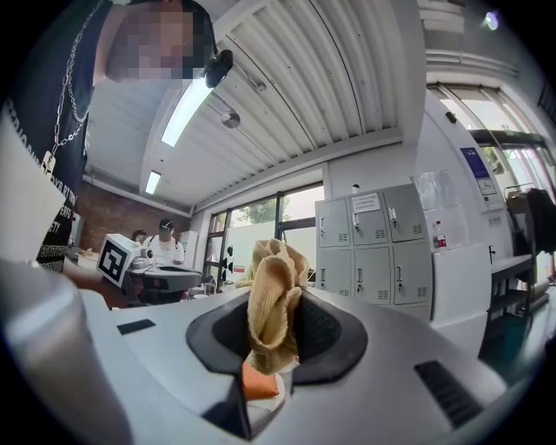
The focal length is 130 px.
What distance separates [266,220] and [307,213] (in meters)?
0.900

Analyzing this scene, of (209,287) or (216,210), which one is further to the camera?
(216,210)

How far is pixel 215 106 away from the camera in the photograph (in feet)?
4.065

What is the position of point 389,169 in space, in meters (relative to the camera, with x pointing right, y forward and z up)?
(1.362, 1.278, 0.634)

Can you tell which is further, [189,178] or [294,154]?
[189,178]

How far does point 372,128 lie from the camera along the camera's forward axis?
135.9 centimetres

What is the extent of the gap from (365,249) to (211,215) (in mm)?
4310

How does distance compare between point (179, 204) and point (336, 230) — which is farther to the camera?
point (179, 204)

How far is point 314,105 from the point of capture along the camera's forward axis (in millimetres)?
1224

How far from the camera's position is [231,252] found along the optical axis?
10.113ft

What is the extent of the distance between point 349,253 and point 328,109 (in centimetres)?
164.7

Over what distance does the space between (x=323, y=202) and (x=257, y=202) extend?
6.560ft

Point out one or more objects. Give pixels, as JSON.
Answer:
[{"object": "cloth", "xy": [274, 295]}]

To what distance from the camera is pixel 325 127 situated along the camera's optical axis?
1.490 metres

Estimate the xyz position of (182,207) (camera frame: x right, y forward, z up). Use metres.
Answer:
(-3.474, 4.041, 0.495)

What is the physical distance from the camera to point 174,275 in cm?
18.1

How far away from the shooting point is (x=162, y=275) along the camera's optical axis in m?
0.169

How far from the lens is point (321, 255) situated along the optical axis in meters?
1.095
